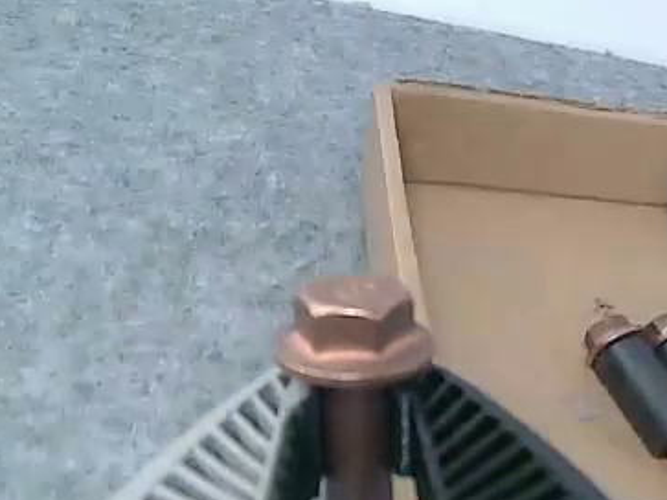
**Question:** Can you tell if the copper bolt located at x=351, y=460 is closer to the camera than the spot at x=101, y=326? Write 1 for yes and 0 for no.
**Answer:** 1

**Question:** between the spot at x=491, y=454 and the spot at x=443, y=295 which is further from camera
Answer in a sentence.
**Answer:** That would be the spot at x=443, y=295.

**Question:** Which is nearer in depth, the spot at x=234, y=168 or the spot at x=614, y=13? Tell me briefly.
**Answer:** The spot at x=234, y=168, I think.

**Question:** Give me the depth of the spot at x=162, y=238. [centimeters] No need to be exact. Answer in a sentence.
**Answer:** The spot at x=162, y=238 sits about 39 cm away.

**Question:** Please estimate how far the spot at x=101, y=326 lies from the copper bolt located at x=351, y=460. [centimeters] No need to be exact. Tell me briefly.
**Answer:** 25 cm or so.

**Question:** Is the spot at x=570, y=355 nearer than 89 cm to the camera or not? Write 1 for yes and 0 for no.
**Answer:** 1

